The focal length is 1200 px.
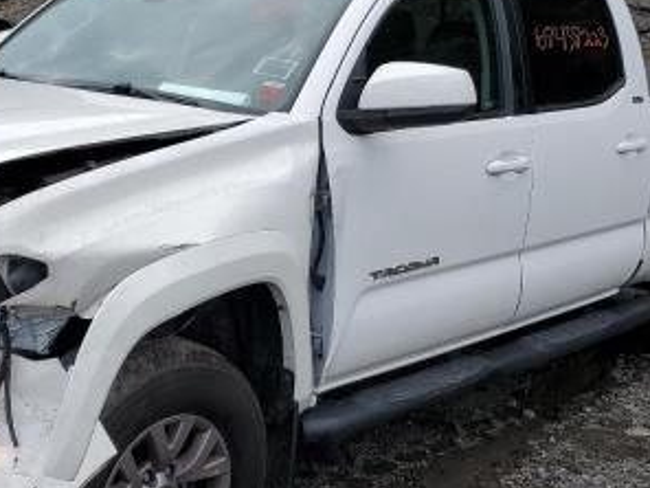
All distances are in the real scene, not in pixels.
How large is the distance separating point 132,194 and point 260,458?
94 centimetres

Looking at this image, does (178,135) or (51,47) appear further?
(51,47)

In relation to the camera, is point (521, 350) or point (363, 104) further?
point (521, 350)

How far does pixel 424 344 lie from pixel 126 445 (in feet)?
4.85

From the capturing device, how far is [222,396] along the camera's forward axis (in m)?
3.31

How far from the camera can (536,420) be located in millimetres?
5433

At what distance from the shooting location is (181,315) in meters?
3.30

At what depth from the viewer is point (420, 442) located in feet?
16.5

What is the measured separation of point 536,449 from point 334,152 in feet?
6.49

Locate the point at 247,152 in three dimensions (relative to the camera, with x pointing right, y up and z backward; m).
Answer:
(-0.22, 0.26, -3.44)

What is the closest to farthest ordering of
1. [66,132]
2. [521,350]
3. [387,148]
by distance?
[66,132] < [387,148] < [521,350]

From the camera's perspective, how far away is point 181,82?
13.0 ft

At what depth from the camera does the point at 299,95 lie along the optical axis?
3.72 metres

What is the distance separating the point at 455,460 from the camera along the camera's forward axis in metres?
4.89

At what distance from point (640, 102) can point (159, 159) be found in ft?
9.51

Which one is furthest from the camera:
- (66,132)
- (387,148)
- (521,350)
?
(521,350)

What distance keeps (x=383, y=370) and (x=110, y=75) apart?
1377 millimetres

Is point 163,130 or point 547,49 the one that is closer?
point 163,130

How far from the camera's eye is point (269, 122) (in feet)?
11.7

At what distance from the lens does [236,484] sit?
11.4ft

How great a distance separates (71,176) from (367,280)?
1151mm

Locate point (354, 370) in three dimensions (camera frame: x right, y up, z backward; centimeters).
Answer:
(9, -41, -393)

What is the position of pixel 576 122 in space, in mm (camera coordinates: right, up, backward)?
(980, 478, -4903)
